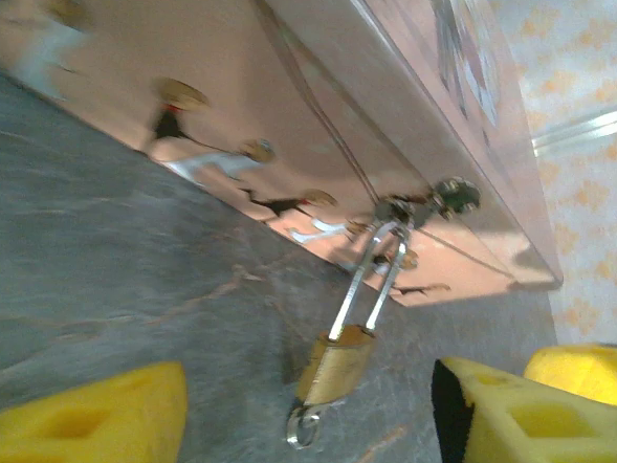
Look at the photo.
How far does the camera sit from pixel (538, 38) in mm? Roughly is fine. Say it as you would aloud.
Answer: Six hundred twenty-one millimetres.
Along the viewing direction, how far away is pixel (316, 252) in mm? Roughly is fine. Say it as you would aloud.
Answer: One hundred ninety-three millimetres.
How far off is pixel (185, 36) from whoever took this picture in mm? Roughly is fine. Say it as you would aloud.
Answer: Eighty-nine millimetres.
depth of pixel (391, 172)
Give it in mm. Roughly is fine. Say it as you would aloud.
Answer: One hundred twenty-eight millimetres.
